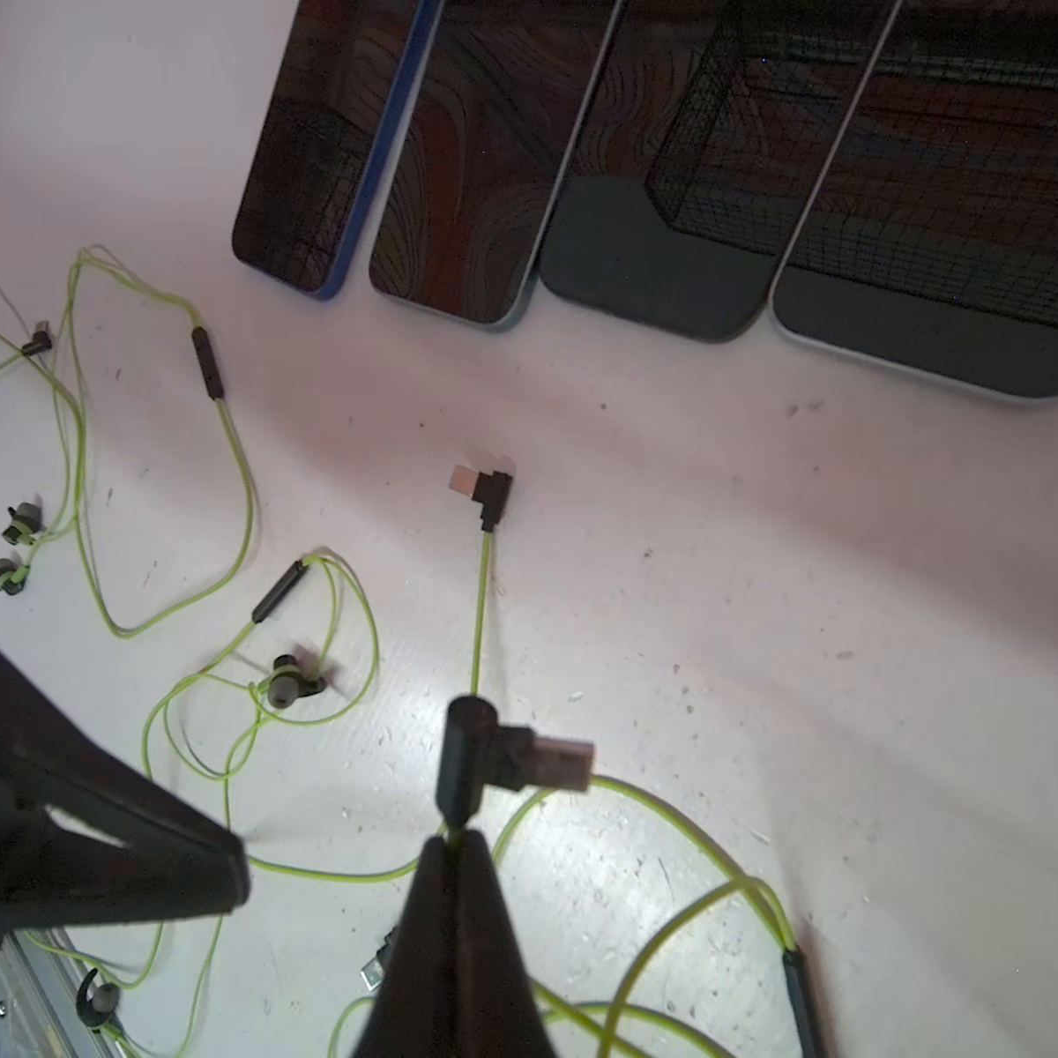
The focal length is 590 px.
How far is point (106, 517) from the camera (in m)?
0.344
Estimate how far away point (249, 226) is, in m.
0.278
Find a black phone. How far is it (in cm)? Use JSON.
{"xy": [727, 85], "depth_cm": 17.3}
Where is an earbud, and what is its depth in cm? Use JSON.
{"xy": [286, 689], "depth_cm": 24.6}
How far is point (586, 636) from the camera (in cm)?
19.6
